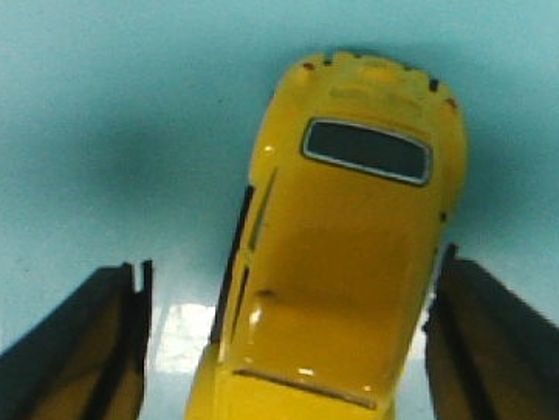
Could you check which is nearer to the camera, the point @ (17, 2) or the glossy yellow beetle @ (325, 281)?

The glossy yellow beetle

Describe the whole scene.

A glossy yellow toy car is seen from above on a bluish-green surface. Two dark, blurry gripper fingers reach in from the lower left and lower right, on either side of it.

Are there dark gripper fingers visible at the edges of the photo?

Yes, on both sides.

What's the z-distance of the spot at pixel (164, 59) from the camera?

18.3 centimetres

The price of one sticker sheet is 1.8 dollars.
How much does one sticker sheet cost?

One sticker sheet costs 1.8 dollars.

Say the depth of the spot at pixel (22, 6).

18.2 centimetres

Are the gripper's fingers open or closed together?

The gripper's fingers are open, with a gap between them.

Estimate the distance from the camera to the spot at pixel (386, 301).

14.8 centimetres

